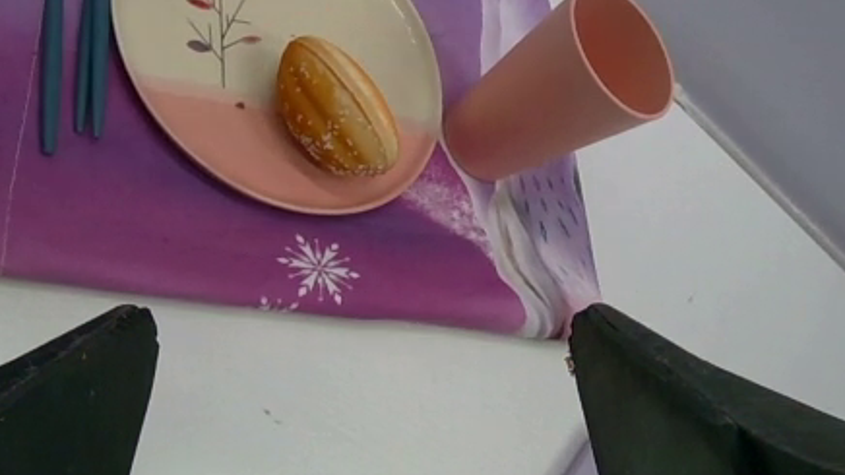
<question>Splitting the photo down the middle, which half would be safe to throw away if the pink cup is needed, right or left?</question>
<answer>left</answer>
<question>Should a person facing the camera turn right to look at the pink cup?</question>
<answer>no</answer>
